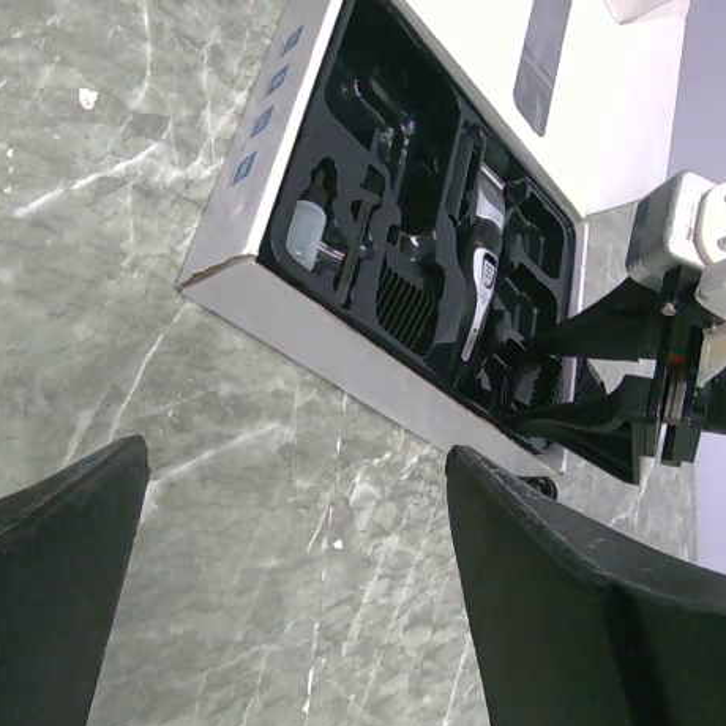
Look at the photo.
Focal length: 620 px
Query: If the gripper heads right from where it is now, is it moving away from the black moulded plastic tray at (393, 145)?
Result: No
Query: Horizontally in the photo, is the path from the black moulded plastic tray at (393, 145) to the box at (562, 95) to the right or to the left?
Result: Right
